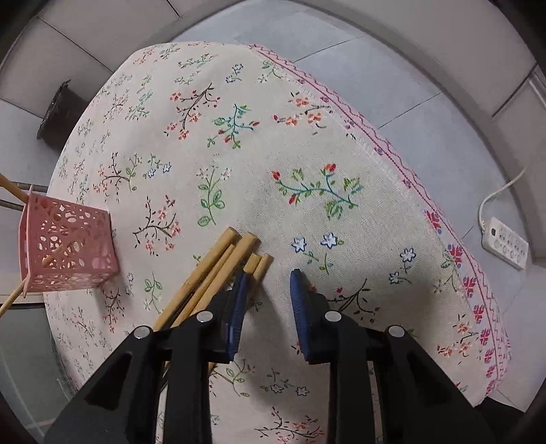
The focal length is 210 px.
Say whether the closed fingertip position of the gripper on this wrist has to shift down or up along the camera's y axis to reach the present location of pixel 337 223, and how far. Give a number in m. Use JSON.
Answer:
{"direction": "up", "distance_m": 0.038}

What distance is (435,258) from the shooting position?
0.313ft

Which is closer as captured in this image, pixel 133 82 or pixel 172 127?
pixel 172 127

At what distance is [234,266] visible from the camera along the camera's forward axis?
127 mm

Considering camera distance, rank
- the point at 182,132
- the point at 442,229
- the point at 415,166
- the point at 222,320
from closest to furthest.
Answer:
the point at 222,320 < the point at 442,229 < the point at 182,132 < the point at 415,166

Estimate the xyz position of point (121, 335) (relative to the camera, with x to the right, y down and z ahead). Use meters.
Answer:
(-0.154, 0.114, 0.157)

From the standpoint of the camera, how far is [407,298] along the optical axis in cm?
10.1

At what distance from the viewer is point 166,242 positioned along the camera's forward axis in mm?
150

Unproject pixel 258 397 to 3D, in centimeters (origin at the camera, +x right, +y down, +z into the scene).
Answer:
(-0.8, 12.8, 11.7)

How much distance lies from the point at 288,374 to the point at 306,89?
204mm

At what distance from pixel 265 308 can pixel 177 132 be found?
0.520ft

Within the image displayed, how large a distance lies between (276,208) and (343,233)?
4.3 centimetres

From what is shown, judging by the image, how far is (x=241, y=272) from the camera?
0.390ft

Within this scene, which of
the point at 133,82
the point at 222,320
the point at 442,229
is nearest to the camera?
the point at 222,320

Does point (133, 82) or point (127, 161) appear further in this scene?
point (133, 82)

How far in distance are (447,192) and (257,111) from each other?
1.412ft

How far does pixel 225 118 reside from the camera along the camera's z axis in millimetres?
149

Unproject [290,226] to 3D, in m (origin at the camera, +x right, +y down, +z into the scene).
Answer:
(0.013, 0.001, 0.126)

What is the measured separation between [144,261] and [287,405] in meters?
0.163

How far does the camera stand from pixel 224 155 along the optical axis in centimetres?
14.5

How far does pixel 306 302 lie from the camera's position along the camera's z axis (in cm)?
8.7

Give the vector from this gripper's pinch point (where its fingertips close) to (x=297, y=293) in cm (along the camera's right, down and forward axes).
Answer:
(1.2, -0.4, -3.3)

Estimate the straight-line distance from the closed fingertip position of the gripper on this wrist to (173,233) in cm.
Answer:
8.2

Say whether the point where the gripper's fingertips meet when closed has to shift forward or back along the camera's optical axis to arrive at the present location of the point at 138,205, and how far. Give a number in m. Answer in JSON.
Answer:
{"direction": "forward", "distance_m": 0.034}

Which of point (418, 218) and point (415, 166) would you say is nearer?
point (418, 218)

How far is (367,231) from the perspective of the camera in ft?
0.366

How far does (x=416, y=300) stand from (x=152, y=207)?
0.206 meters
